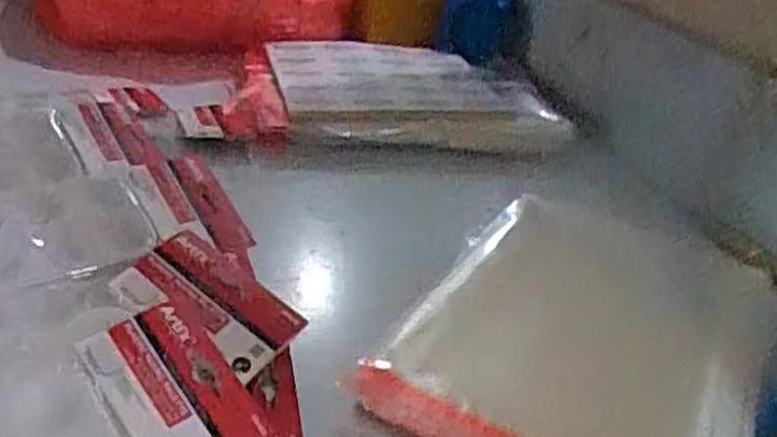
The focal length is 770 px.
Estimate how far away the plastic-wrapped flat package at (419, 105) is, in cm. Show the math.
Endpoints: (283, 101), (571, 121)
Physical span ≈ 30.5 cm
Span in the image = √((571 - 283)² + (121 - 101)²) = 289 px
Depth = focal length · physical span / span in the image = 770 · 30.5 / 289 = 81.3 cm
